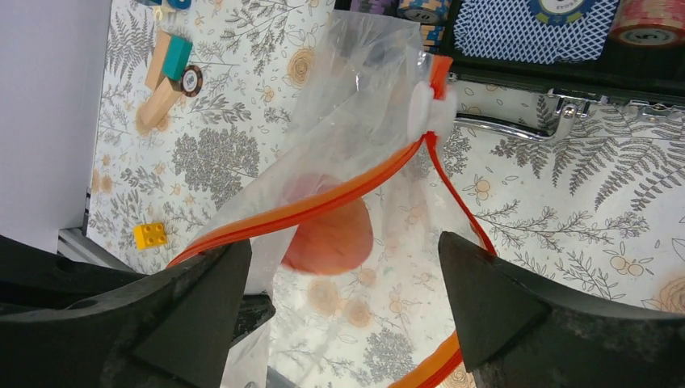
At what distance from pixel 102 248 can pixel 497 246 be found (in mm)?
598

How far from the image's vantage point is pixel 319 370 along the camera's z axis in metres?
0.371

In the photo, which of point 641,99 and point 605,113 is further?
point 605,113

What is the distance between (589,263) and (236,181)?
1.161 ft

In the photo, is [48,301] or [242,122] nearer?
[48,301]

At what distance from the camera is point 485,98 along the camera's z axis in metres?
0.278

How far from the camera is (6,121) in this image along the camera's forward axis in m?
0.530

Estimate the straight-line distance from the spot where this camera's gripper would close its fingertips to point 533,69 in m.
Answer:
0.179

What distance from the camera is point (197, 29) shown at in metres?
0.432

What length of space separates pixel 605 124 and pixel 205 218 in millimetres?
419

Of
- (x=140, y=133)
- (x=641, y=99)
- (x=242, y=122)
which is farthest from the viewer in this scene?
(x=140, y=133)

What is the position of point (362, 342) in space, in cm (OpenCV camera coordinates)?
(1.6, 14.2, 34.4)

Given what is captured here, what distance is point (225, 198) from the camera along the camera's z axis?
42.3 centimetres

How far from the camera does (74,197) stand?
639 millimetres

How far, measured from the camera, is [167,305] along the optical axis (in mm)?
82

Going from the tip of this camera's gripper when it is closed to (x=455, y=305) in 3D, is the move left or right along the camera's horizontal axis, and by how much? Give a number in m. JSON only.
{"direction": "right", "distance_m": 0.042}

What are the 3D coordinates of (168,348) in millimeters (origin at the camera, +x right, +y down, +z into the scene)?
(-42, 36, 83)

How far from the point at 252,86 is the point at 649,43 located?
0.345 meters

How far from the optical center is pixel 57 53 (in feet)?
1.818

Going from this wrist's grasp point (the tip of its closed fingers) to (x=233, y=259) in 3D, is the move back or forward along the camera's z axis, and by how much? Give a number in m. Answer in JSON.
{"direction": "back", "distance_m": 0.021}

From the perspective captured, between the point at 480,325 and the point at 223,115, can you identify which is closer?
the point at 480,325

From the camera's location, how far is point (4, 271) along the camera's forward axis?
110mm

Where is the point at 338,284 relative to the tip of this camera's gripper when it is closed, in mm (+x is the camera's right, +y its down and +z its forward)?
(-6, 69, 204)

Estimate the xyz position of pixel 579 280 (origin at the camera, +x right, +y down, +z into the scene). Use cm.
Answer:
(17.2, 6.1, 25.4)

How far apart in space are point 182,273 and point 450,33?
0.253 m

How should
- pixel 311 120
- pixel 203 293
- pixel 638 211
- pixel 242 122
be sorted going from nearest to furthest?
pixel 203 293
pixel 638 211
pixel 311 120
pixel 242 122

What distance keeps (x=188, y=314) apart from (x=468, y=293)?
8.5 centimetres
